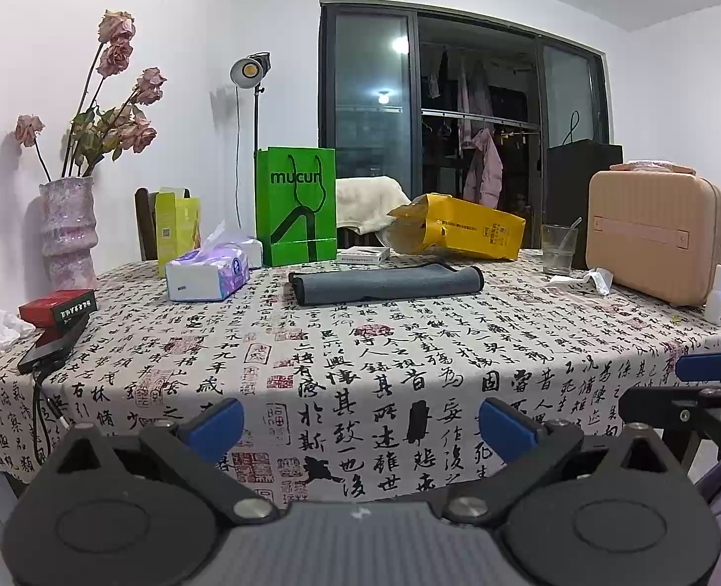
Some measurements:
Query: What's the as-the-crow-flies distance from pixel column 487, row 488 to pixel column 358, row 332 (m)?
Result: 0.347 m
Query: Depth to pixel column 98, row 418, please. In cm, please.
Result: 26.6 cm
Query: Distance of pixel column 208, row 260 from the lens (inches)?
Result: 20.7 in
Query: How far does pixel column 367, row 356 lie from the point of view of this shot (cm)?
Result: 34.4 cm
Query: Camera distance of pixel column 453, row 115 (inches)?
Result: 119.3 in
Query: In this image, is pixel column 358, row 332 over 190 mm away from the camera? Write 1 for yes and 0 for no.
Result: 1
